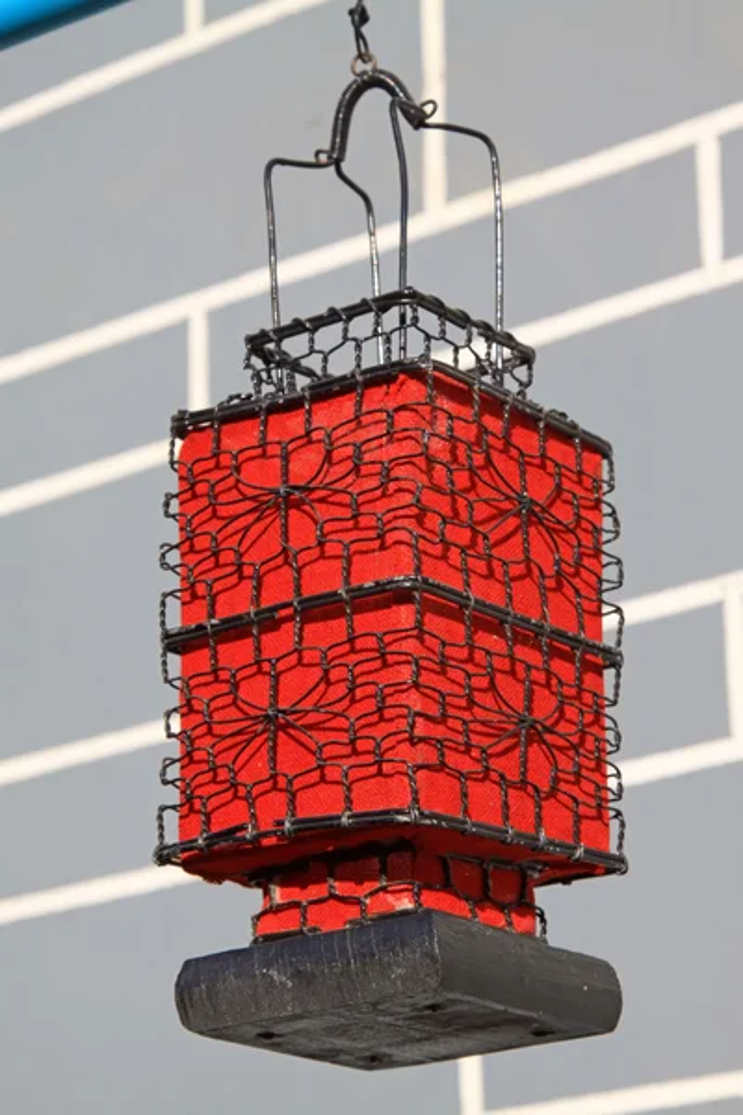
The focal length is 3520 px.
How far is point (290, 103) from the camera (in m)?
2.022
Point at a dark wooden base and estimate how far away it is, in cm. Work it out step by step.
Location: (400, 993)
Endpoints: (177, 996), (619, 989)
Size in the image = sqrt((619 - 177)^2 + (996 - 989)^2) = 442 px
Actual size ≈ 16.8 cm
Depth = focal length * actual size / size in the image = 3520 * 16.8 / 442 = 133.8 cm
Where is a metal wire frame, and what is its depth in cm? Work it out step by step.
Location: (346, 374)
Endpoints: (357, 307), (418, 826)
Size in the image = sqrt((418 - 357)^2 + (826 - 307)^2) = 523 px
Actual size ≈ 21.0 cm
Depth = focal length * actual size / size in the image = 3520 * 21.0 / 523 = 141.3 cm
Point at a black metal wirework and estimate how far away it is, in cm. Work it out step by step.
Location: (418, 523)
Endpoints: (368, 300), (407, 824)
Size in the image = sqrt((407 - 368)^2 + (824 - 300)^2) = 525 px
Actual size ≈ 20.6 cm
Depth = focal length * actual size / size in the image = 3520 * 20.6 / 525 = 138.1 cm
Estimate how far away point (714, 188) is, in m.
1.824
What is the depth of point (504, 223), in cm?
191.2
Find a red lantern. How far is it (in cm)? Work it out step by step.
Location: (394, 679)
Endpoints: (372, 69), (402, 1058)
Size in the image = sqrt((402 - 372)^2 + (1058 - 69)^2) = 989 px
Actual size ≈ 38.3 cm
Depth = focal length * actual size / size in the image = 3520 * 38.3 / 989 = 136.3 cm
